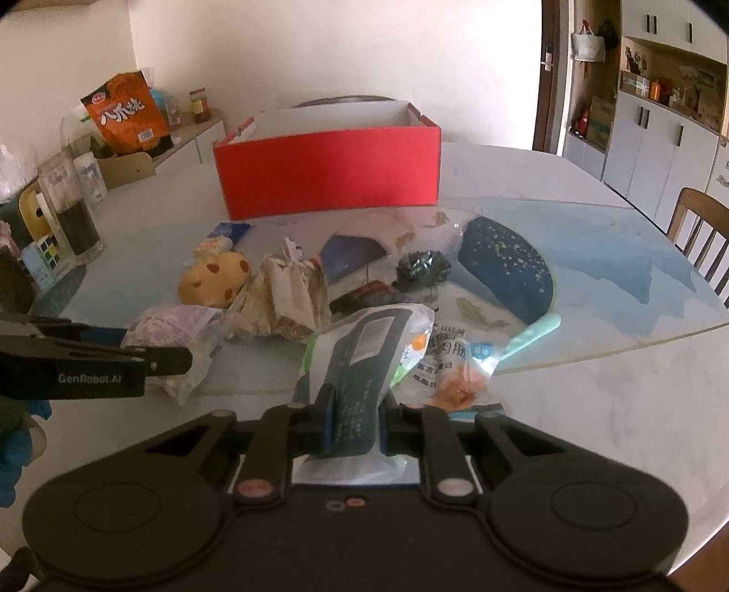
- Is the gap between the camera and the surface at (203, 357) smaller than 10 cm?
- No.
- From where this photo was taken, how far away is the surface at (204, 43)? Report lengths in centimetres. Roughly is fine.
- 88 cm.
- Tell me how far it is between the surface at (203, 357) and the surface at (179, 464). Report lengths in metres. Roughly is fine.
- 0.17 m.
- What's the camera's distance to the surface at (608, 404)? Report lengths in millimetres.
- 198 mm.
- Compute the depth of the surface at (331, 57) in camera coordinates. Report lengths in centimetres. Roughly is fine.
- 98 cm.
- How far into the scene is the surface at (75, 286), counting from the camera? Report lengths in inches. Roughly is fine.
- 14 in.
